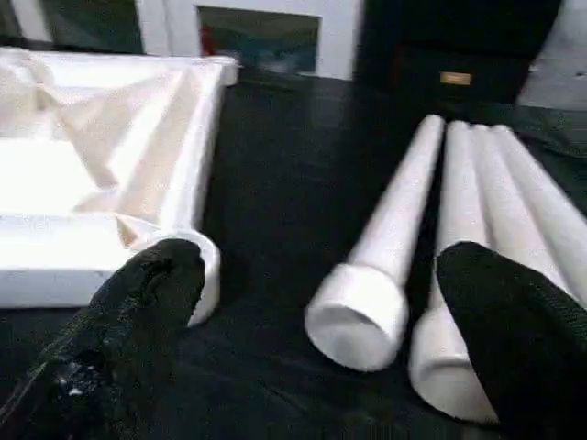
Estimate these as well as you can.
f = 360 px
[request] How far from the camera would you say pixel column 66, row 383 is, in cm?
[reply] 5.5 cm.
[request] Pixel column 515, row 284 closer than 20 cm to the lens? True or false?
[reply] True.
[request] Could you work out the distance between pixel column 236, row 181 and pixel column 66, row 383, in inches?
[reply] 15.0 in.
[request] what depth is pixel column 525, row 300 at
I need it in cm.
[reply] 6.6 cm.
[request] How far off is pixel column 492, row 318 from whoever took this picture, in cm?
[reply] 7.3 cm.
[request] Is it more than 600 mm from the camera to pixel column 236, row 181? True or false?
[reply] False.
